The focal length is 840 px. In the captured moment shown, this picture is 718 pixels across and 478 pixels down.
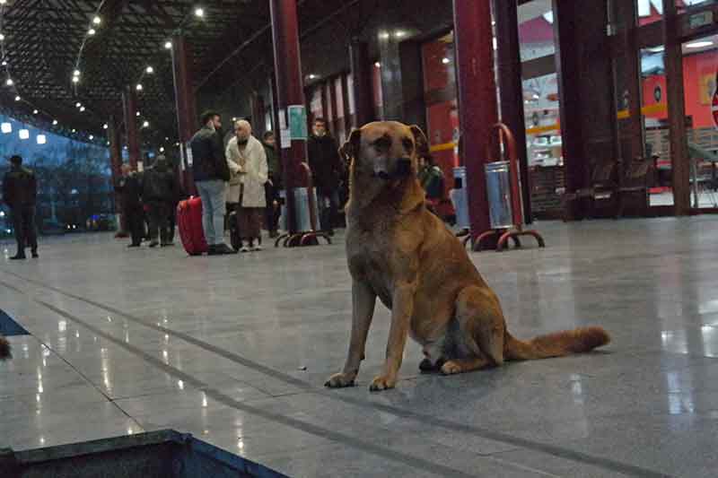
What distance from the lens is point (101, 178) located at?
53.4m

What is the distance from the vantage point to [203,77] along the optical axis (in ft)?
120

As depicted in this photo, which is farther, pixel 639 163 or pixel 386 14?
pixel 386 14

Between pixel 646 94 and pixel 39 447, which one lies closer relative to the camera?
pixel 39 447

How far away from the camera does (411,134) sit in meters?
3.27

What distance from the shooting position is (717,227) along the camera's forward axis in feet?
34.1

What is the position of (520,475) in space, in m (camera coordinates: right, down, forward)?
(0.40, 0.58, 2.06)

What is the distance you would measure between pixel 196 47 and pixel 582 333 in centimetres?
2998

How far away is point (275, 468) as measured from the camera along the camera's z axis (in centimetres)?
226

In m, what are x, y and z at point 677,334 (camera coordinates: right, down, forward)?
(1.45, 0.44, 3.81)

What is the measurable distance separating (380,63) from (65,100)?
31.6 meters

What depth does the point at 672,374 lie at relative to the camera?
306 cm

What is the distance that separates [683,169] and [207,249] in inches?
308

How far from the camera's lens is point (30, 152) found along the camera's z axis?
58.8 meters

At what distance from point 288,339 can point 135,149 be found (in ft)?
98.8

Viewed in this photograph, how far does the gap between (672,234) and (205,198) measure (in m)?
6.79

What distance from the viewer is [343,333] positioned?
15.2ft

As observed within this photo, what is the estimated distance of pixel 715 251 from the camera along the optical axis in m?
7.37

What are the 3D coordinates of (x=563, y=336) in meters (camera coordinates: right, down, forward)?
(0.87, 0.42, 3.58)

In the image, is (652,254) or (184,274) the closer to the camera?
(652,254)

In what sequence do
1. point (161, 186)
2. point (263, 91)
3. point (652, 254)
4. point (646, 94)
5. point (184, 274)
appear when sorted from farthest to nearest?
point (263, 91)
point (161, 186)
point (646, 94)
point (184, 274)
point (652, 254)

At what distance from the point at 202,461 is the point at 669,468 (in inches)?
54.0

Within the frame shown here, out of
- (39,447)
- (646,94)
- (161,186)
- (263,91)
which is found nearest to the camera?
(39,447)
